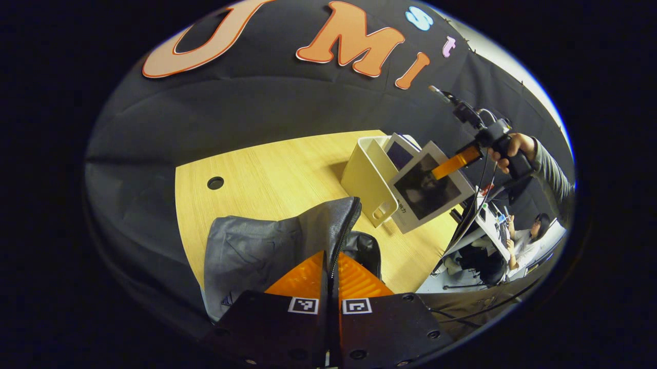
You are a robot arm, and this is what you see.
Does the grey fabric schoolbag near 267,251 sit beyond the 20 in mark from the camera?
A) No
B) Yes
A) No
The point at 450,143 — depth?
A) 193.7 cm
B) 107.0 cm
B) 107.0 cm
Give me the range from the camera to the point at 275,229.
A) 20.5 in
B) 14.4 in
B) 14.4 in
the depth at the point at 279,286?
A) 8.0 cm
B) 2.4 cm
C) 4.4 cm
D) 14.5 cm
A) 8.0 cm
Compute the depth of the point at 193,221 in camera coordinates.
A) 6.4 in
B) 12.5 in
B) 12.5 in
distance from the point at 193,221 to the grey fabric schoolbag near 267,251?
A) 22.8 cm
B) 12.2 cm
A) 22.8 cm
